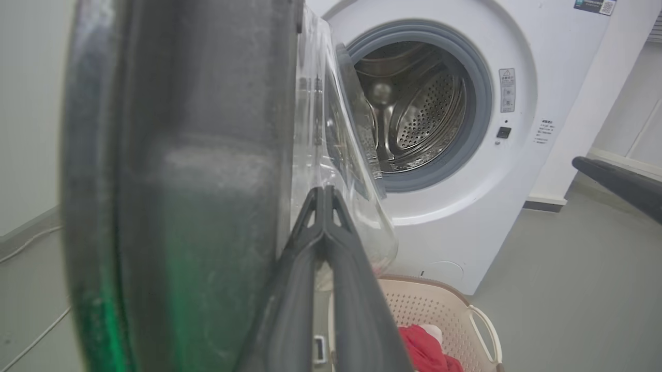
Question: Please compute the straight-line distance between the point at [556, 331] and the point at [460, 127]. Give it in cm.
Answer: 63.2 centimeters

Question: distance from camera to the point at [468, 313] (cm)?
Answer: 52.2 centimeters

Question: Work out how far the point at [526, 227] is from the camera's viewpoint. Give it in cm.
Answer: 107.9 centimeters

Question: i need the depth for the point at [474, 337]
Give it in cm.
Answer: 49.2 centimeters

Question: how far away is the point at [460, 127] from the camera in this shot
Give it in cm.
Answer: 53.8 centimeters

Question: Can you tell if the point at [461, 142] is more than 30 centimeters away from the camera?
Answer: yep

